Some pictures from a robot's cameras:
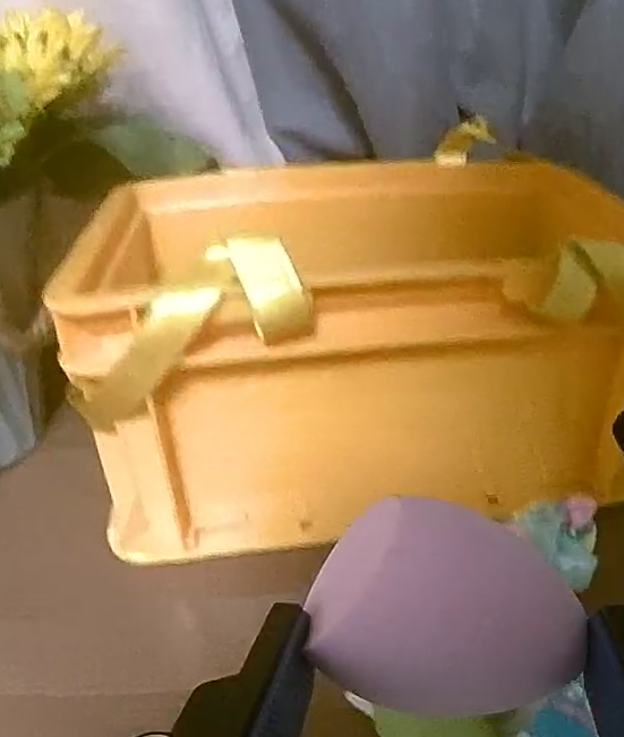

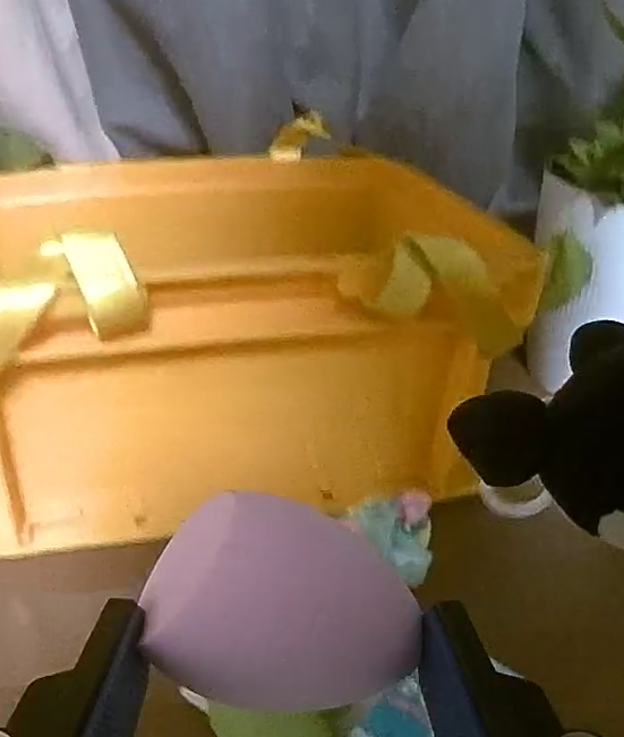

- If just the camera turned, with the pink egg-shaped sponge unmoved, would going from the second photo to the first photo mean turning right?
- no
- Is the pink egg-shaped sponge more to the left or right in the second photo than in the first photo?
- left
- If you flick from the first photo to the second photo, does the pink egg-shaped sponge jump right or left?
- left
